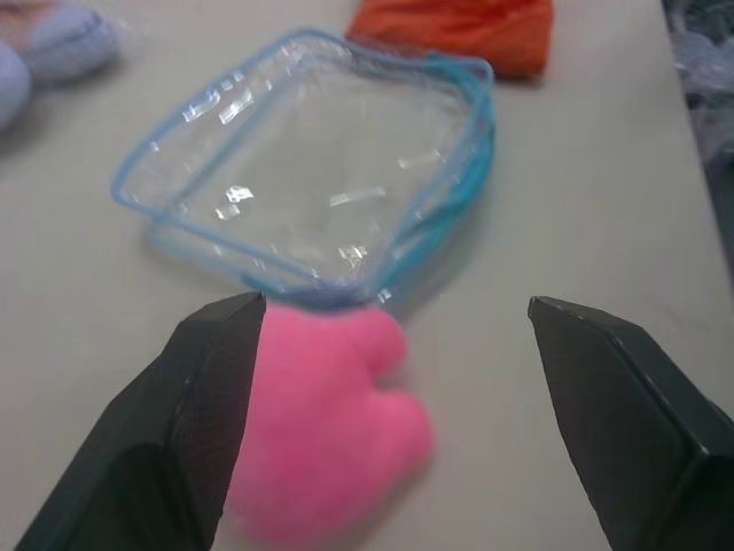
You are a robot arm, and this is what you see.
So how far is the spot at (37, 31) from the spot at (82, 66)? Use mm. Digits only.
42
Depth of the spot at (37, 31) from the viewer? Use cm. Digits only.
35.4
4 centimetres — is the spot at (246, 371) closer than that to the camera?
Nope.
